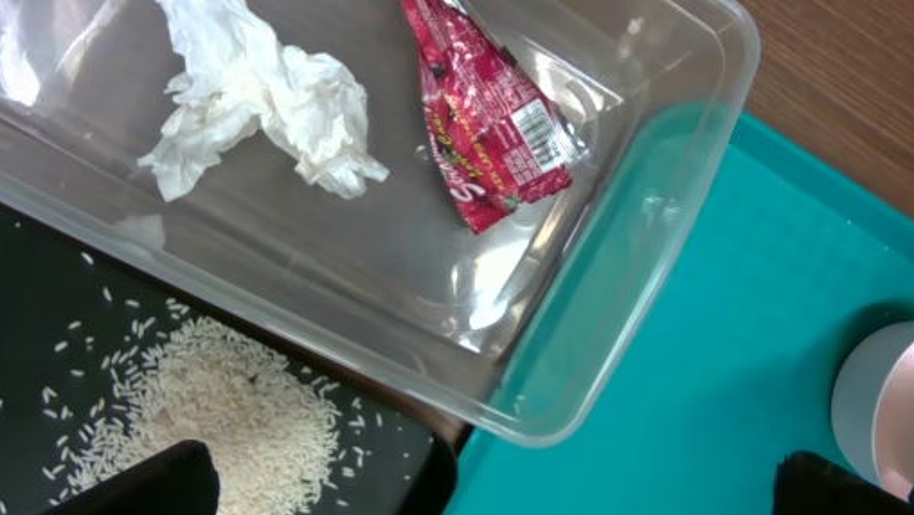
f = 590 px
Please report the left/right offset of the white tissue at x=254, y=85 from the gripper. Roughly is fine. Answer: Just about 10 centimeters to the left.
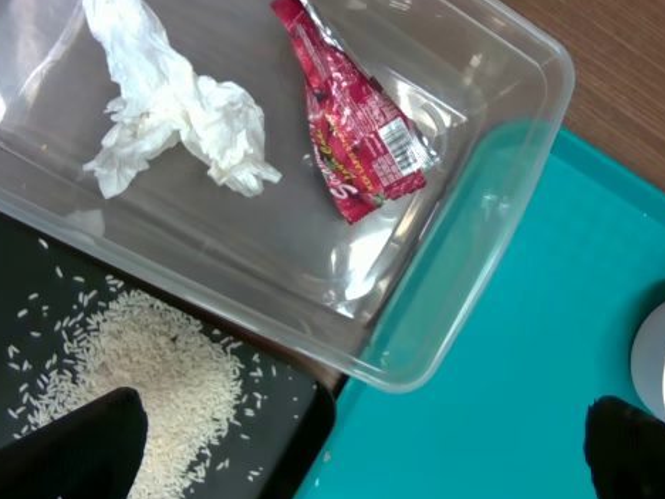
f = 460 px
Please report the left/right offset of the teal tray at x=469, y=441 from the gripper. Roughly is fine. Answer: Just about 7 centimeters to the right.
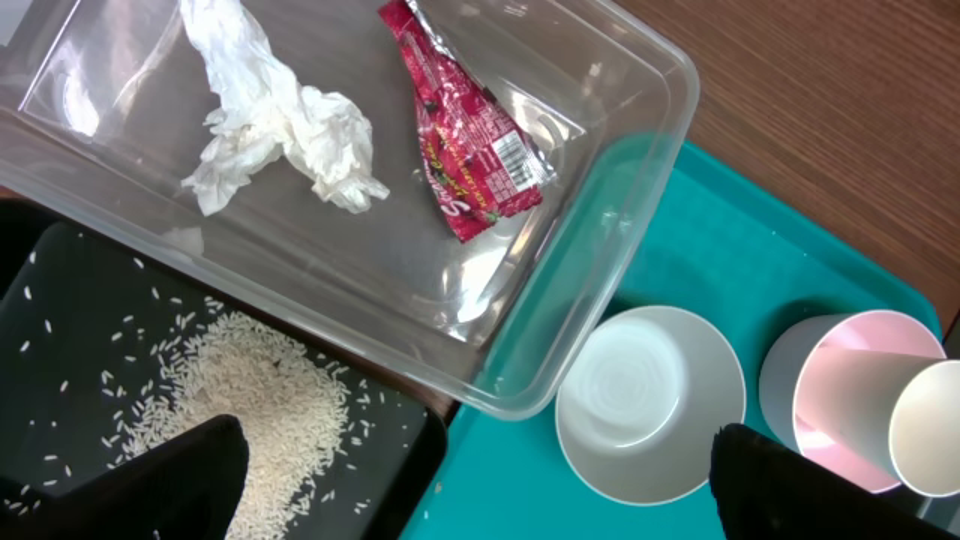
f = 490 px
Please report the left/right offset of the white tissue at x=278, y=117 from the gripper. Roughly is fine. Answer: Just about 10 centimeters to the left.
